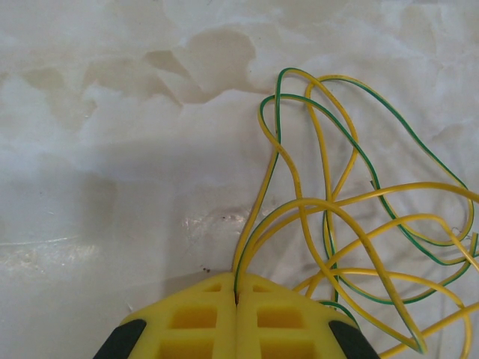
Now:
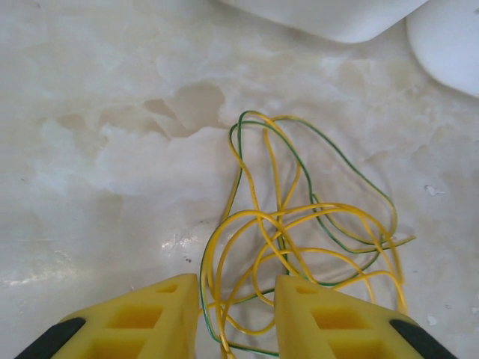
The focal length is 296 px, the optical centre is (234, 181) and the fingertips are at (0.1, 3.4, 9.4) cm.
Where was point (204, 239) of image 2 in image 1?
[229, 240]
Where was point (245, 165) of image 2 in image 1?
[284, 142]
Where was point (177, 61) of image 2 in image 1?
[190, 1]
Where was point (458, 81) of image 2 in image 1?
out of view
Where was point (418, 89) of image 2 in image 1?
out of view
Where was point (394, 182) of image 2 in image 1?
[469, 165]
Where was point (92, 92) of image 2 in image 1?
[73, 38]
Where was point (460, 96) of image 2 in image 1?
out of view
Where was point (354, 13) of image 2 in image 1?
out of view
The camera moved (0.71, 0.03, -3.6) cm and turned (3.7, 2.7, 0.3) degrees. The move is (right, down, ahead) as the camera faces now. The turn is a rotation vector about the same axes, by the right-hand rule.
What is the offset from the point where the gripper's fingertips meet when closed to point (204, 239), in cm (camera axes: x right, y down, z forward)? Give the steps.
Match in image 1: (229, 240)
Lens distortion: small
With the camera's turn undone = (229, 240) rotated by (-3.7, -2.7, -0.3) degrees = (215, 260)
Shift in y = 260 - 239 = 21 px
Pixels from centre = 260 - 181 = 79 px
Depth = (focal length × move down - pixels from centre × move ahead) / shift = (296 × 0.03 - 79 × (-3.6)) / 21 = (8.88 - (-284.4)) / 21 = 293.28 / 21 = 14.0 cm
Right of the camera = (x - centre x) × depth / focal length = (204 - 234) × 14.0 / 296 = -1.4 cm
Down from the camera = (y - centre y) × depth / focal length = (239 - 181) × 14.0 / 296 = 2.7 cm
Offset = (right, down, depth) - fingertips = (-1.4, 2.7, 14.0) - (0.1, 3.4, 9.4) = (-1.5, -0.7, 4.6) cm
Between the fingers? no
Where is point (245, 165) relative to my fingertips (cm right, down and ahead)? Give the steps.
Match in image 1: (284, 142)
Lens distortion: small
With the camera's turn undone = (284, 142) rotated by (-3.7, -2.7, -0.3) degrees = (269, 161)
Shift in x = 269 - 245 = 24 px
Pixels from centre = 269 - 234 = 35 px
Depth = (focal length × move right - pixels from centre × move ahead) / shift = (296 × 0.71 - 35 × (-3.6)) / 24 = (210.16 - (-126)) / 24 = 336.16 / 24 = 14.0 cm
Right of the camera = (x - centre x) × depth / focal length = (245 - 234) × 14.0 / 296 = 0.5 cm
Down from the camera = (y - centre y) × depth / focal length = (165 - 181) × 14.0 / 296 = -0.8 cm
Offset = (right, down, depth) - fingertips = (0.5, -0.8, 14.0) - (0.1, 3.4, 9.4) = (0.4, -4.2, 4.6) cm
Between the fingers? no
